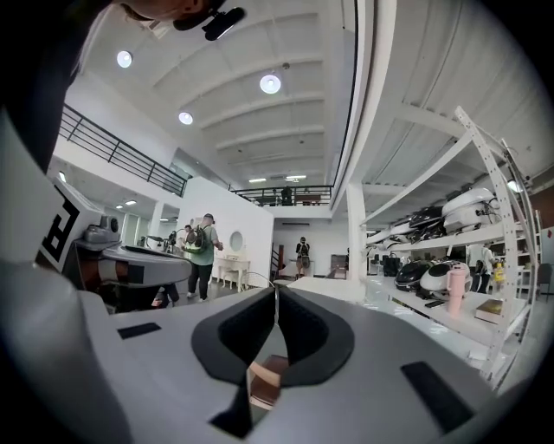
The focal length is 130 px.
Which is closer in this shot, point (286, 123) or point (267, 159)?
point (286, 123)

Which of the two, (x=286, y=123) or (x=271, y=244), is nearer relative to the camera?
(x=271, y=244)

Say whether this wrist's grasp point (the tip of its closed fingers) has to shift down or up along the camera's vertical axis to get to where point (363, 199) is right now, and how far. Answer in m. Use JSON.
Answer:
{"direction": "up", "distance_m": 0.477}

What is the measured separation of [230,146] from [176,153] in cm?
262.1

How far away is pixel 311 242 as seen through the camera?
5.383 m

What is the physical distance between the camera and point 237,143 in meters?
5.661

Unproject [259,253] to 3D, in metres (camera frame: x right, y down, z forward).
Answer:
(-0.491, 0.799, 3.355)

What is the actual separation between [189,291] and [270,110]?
6244 millimetres

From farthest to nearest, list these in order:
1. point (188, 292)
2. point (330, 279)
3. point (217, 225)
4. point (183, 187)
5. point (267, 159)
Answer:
point (267, 159) > point (183, 187) > point (217, 225) > point (188, 292) > point (330, 279)

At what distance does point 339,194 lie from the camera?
3.024 m

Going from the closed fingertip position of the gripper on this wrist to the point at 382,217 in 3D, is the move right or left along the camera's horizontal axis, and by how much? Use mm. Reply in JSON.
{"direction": "right", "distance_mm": 1343}

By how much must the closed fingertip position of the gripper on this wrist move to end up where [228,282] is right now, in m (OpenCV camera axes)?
(-1.357, 1.562, 3.166)

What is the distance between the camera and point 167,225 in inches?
206.43

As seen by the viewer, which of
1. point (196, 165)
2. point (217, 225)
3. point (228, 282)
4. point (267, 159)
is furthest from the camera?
point (267, 159)

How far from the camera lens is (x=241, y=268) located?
302.1cm

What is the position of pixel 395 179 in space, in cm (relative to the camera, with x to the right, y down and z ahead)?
(250.1, -92.3, 216.0)

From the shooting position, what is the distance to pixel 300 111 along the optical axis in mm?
4114

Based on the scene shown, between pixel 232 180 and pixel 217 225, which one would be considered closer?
pixel 217 225

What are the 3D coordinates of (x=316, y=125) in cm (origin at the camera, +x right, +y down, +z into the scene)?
(162.2, -413.5, 465.2)

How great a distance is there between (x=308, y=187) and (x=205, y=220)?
403.4 centimetres

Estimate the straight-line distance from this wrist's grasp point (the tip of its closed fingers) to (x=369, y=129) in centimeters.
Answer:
173.8

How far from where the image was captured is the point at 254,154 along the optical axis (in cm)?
645.0

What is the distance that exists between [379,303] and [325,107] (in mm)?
5921

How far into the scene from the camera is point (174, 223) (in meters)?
5.155

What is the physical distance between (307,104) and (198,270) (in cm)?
612.6

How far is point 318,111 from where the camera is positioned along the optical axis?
13.106 ft

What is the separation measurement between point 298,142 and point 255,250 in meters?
5.202
